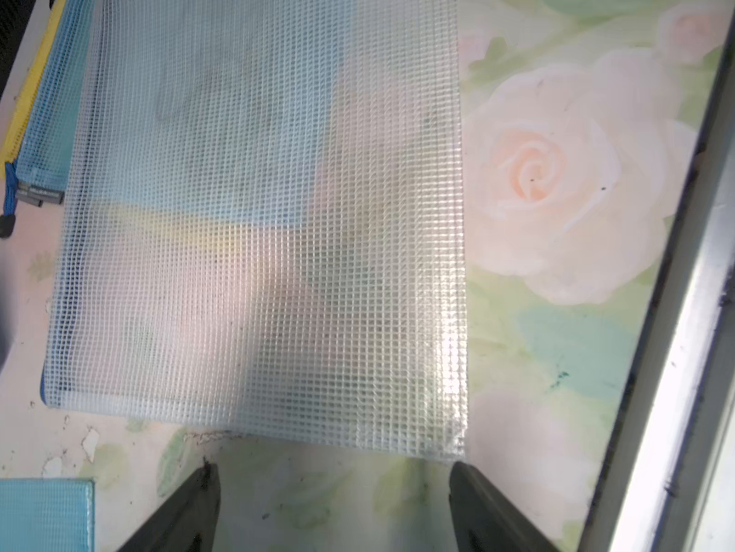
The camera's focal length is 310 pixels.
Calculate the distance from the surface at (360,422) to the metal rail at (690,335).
11.8 centimetres
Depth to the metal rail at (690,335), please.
11.6 centimetres
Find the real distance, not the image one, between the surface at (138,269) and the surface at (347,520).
16.3 centimetres
